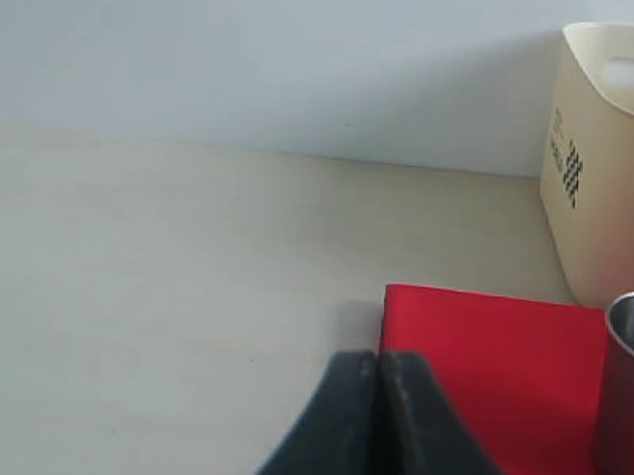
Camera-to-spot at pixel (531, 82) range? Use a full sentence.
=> The spot at pixel (531, 82) has a depth from the camera of 649 mm.
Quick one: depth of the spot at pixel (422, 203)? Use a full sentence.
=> The distance between the lens and the spot at pixel (422, 203) is 636 mm.
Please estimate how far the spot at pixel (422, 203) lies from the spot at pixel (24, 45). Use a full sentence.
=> Measured point to point, the spot at pixel (422, 203) and the spot at pixel (24, 45) are 363 mm apart.
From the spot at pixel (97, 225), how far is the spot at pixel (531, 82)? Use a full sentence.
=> The Euclidean distance from the spot at pixel (97, 225) to the spot at pixel (531, 82) measures 366 mm.
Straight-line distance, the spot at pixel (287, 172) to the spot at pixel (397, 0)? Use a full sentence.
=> The segment joining the spot at pixel (287, 172) and the spot at pixel (397, 0) has a length of 170 mm.
